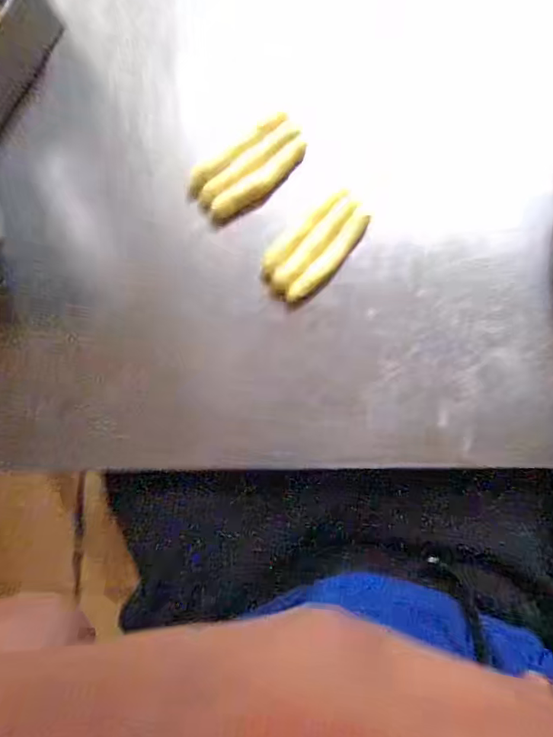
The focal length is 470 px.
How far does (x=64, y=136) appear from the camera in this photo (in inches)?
16.72

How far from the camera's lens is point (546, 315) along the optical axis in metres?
0.406

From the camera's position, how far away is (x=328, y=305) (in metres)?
0.412

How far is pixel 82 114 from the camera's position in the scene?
42.7cm

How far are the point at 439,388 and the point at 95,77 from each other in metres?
0.401

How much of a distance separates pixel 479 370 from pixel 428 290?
0.085 m

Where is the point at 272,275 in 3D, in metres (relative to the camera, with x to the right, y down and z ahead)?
(-0.001, -0.078, 0.398)

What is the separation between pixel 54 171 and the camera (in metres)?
0.422

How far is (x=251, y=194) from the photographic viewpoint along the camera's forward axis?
411 millimetres

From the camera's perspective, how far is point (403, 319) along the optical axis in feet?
1.349

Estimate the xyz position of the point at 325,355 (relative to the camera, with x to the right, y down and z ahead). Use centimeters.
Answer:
(4.4, -1.1, 41.1)

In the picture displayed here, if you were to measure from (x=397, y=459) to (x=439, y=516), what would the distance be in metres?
0.061

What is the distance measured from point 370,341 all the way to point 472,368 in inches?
3.70

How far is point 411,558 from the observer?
39.0 cm

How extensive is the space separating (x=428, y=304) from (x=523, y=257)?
95 mm

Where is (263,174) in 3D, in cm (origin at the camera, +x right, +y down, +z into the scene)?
(-0.9, -16.6, 40.9)

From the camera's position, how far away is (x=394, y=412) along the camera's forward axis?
1.327 ft

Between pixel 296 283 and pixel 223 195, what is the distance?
3.81 inches
